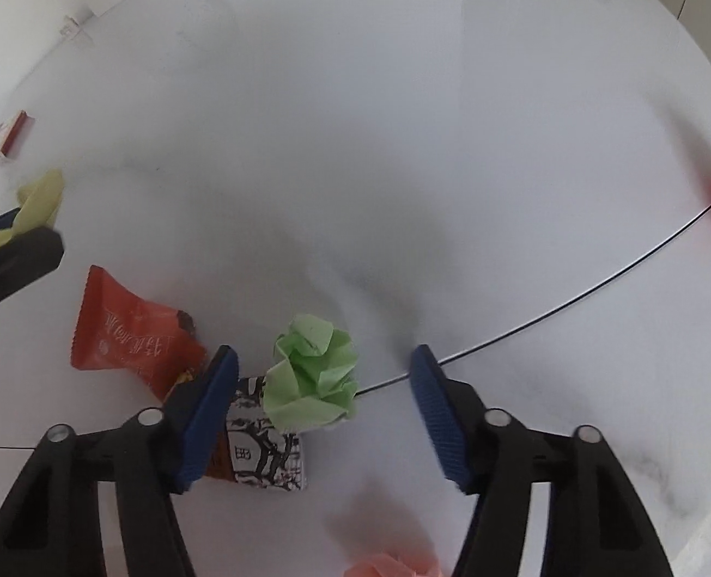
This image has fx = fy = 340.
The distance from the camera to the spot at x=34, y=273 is 8.2 cm.
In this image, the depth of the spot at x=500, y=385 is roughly 12.0 cm.
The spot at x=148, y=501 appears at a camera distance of 4.7 cm.
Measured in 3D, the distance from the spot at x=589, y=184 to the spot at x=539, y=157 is 3.0 cm.
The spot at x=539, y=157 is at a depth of 13.7 cm.
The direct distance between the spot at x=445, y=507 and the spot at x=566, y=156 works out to 16.8 cm.
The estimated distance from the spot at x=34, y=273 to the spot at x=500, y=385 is 18.4 cm.
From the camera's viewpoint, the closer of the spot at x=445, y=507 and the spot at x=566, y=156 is the spot at x=445, y=507.
